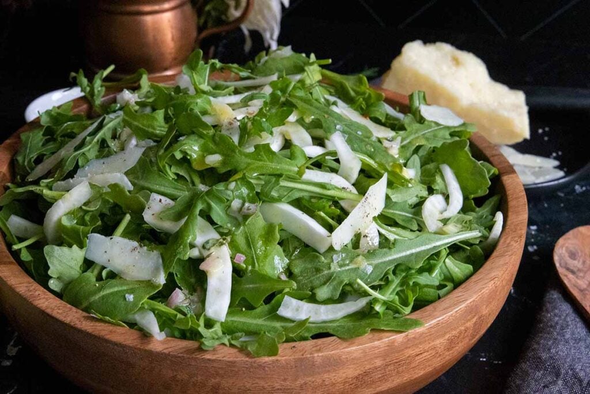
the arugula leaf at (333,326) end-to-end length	94mm
